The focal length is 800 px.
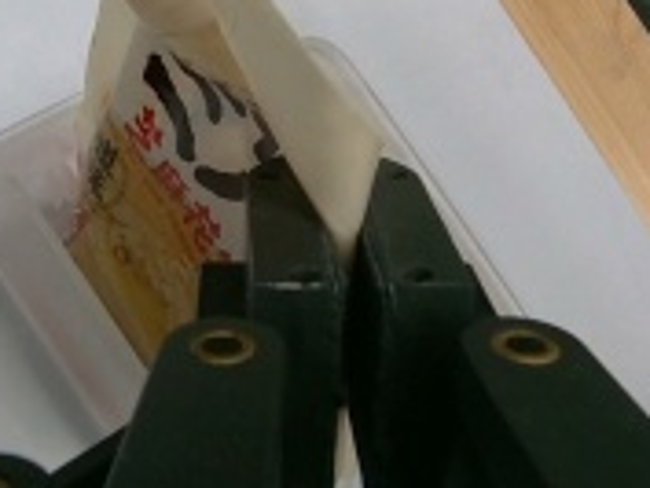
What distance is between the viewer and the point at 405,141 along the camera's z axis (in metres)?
0.272

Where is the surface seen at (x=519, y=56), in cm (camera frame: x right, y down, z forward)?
(7.4, -7.2, 30.6)

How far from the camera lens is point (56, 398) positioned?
21.0cm

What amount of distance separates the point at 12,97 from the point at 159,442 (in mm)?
184

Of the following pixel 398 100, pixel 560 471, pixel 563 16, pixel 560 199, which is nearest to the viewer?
pixel 560 471

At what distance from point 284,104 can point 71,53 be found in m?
0.155

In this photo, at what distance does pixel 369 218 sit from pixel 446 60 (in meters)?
0.211

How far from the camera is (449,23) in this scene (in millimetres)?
293

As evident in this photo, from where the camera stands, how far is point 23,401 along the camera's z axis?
20.6 centimetres

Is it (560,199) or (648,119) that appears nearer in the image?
(560,199)

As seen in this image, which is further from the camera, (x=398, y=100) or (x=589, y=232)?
(x=589, y=232)

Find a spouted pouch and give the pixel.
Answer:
(189, 144)

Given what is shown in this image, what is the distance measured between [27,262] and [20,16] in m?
0.073

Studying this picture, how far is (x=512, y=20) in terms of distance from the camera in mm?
334

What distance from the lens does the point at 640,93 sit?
36.0 centimetres

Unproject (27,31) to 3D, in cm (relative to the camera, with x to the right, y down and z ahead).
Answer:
(-8.7, -6.2, 22.2)

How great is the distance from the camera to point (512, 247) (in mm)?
288

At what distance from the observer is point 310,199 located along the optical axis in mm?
94
